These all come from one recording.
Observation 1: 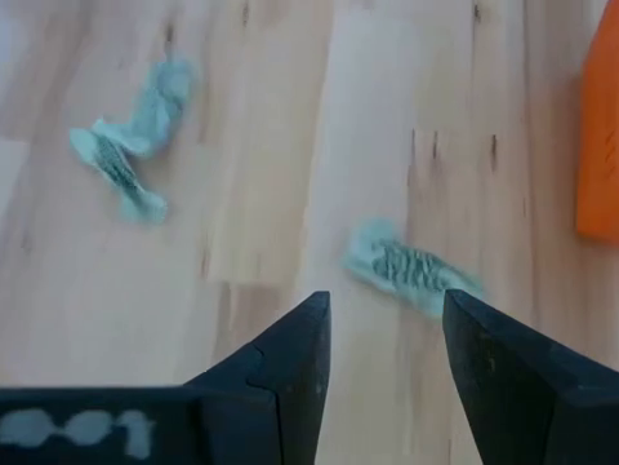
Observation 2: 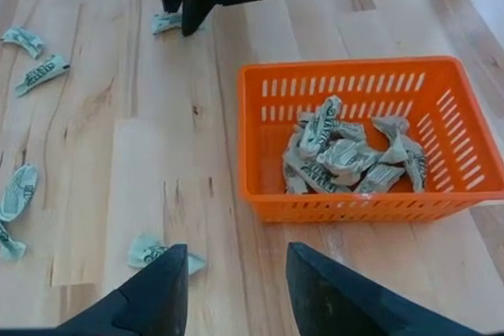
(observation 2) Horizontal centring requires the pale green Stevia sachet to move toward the right.
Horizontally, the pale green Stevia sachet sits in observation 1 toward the right.
